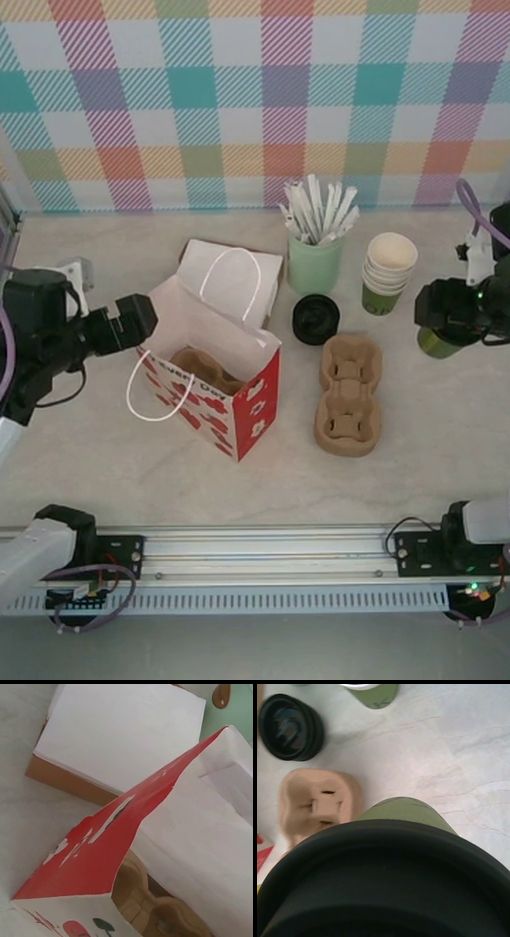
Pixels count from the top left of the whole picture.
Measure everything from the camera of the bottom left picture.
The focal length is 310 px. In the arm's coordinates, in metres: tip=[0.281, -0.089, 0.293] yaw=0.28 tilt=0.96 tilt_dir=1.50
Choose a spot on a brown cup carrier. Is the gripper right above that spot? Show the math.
Brown cup carrier: at (167, 927)
Where the gripper would land: (9, 917)
Error right in the picture ≈ 0.171 m
Error up in the picture ≈ -0.011 m
Picture right, in the arm's axes = (cos(yaw), sin(yaw)) = (cos(0.28), sin(0.28)) = (0.961, 0.276)
Picture up, in the arm's axes = (-sin(yaw), cos(yaw)) = (-0.276, 0.961)
Move = error right · picture right + error up · picture up = 0.171 · (0.961, 0.276) + (-0.011) · (-0.276, 0.961) = (0.167, 0.037) m
New position = tip + move = (0.281, -0.089) + (0.167, 0.037) = (0.448, -0.052) m
Length of the move = √(0.167² + 0.037²) = 0.171 m
Lined up (within 0.02 m)? 0.171 ≥ 0.02, so no
